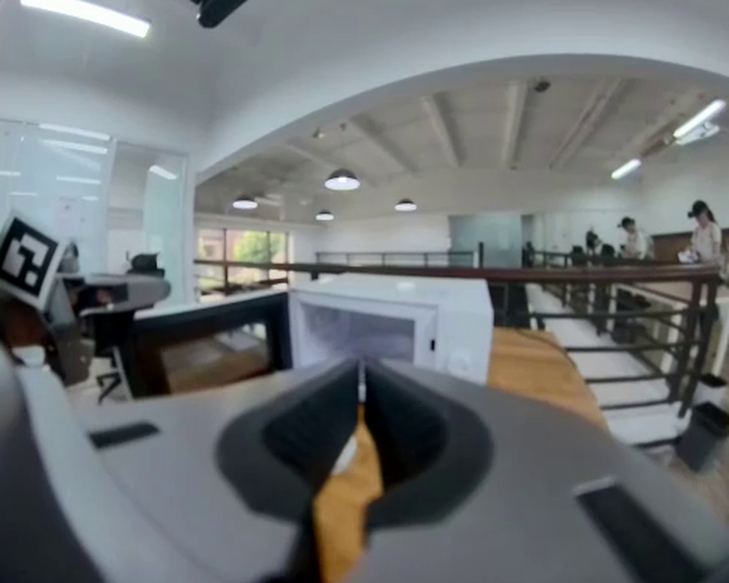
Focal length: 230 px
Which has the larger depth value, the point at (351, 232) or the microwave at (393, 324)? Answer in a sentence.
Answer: Depth comparison of the point at (351, 232) and the microwave at (393, 324): the farther is the point at (351, 232).
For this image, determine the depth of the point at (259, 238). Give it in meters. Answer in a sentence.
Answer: The distance between the lens and the point at (259, 238) is 5.0 m.
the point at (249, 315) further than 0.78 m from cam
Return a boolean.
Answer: False
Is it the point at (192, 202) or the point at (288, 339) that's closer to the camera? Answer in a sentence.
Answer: Comparing the point at (192, 202) with the point at (288, 339), the nearer to the camera is the point at (288, 339).
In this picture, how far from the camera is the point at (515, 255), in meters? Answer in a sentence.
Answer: The z-distance from the camera to the point at (515, 255) is 4.4 m.
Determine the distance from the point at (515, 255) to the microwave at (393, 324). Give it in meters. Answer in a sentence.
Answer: A string stretched from the point at (515, 255) to the microwave at (393, 324) would measure 5.0 m.
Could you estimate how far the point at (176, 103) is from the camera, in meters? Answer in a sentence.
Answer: The estimated depth of the point at (176, 103) from the camera is 1.7 m.
